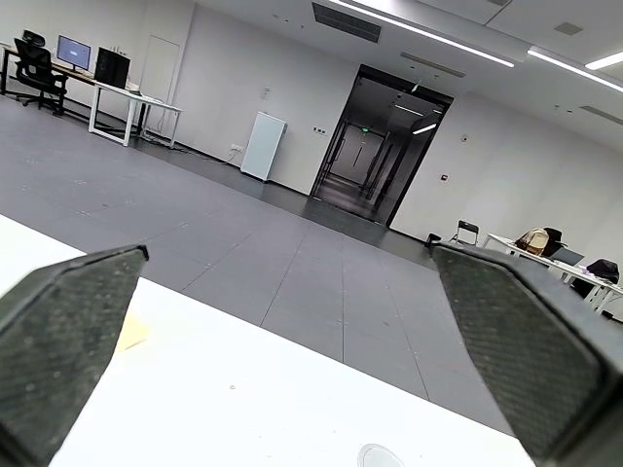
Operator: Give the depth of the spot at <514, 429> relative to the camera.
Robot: about 6.3 cm
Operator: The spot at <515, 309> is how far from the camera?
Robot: about 6.2 cm
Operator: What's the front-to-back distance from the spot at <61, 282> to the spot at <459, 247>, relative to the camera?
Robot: about 2.2 cm
